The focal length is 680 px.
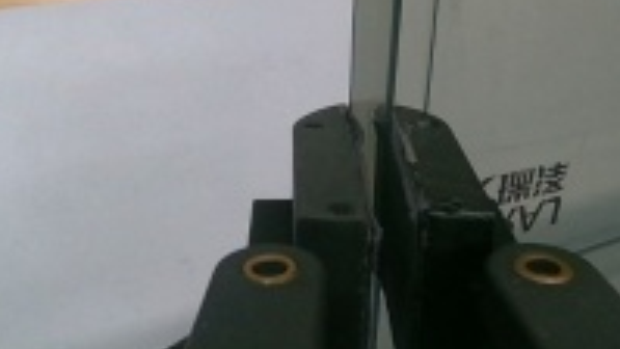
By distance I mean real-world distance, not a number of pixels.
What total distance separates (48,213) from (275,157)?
6.4cm

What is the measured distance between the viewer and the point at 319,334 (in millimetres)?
63

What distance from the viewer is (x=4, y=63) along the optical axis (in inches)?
7.80

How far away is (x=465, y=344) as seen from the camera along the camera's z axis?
0.265 feet

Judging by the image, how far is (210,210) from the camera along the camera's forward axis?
7.19 inches

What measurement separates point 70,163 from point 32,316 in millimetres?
44

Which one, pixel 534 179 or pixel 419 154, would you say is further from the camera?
pixel 534 179

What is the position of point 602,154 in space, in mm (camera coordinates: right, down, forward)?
(64, -5, 148)

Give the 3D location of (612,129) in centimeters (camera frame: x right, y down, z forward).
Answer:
(6.5, -1.0, 14.5)

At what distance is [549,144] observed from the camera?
0.445ft

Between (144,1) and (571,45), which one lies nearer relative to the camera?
(571,45)

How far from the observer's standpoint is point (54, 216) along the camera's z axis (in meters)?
0.173

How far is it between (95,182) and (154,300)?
3.8cm

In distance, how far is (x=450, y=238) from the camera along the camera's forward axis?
0.255 ft

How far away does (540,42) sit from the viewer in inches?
4.63

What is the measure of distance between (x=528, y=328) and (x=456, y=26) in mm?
55

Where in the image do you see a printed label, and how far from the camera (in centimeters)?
(528, 191), 13.9 centimeters

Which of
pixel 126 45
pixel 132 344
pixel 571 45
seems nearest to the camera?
pixel 571 45
